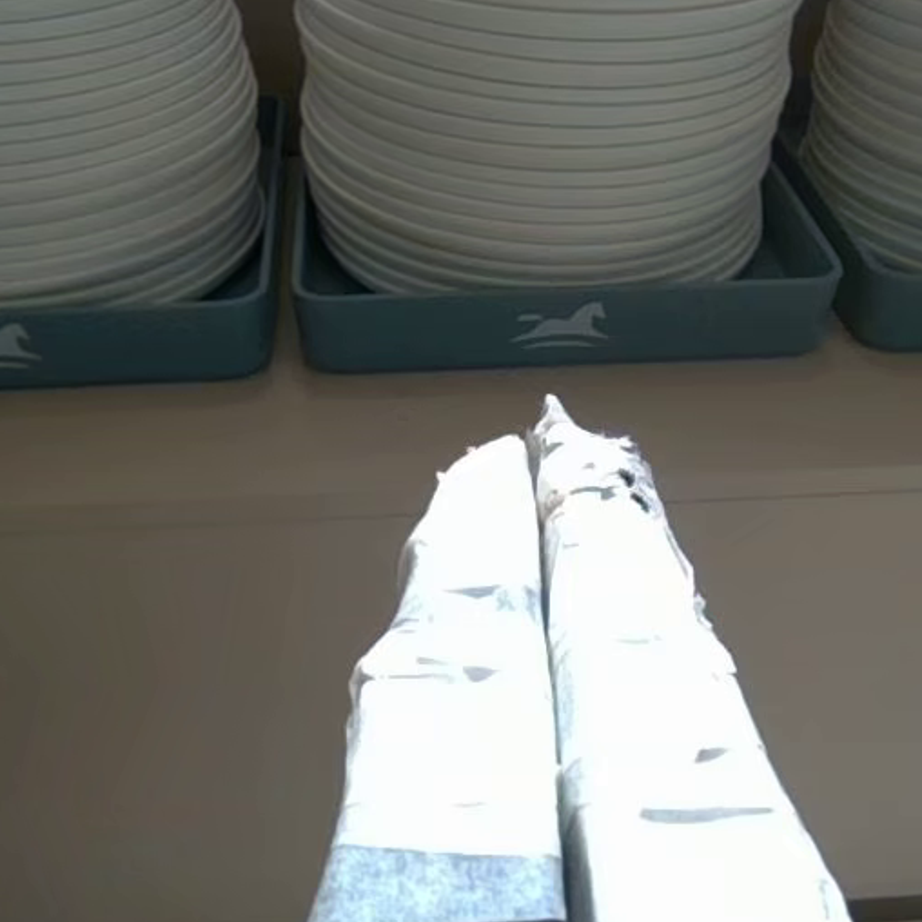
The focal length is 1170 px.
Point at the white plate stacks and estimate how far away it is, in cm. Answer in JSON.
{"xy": [541, 71], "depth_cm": 46.7}
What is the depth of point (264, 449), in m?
0.51
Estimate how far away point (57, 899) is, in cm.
65.0
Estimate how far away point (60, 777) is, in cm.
58.4
